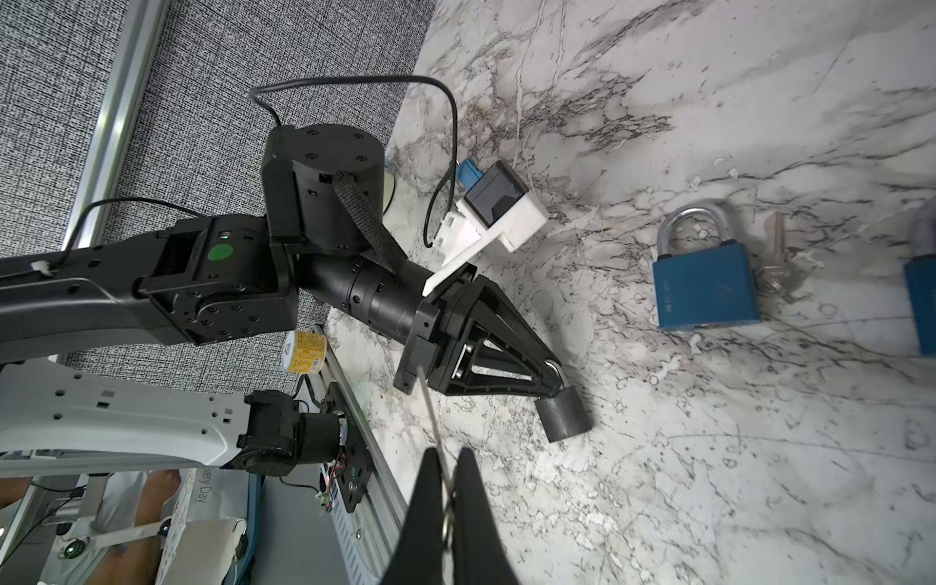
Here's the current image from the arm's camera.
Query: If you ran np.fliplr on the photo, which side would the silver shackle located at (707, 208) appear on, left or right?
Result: left
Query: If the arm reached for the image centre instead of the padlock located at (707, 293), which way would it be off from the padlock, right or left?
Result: left
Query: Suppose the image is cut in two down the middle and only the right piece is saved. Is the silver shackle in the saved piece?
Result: yes
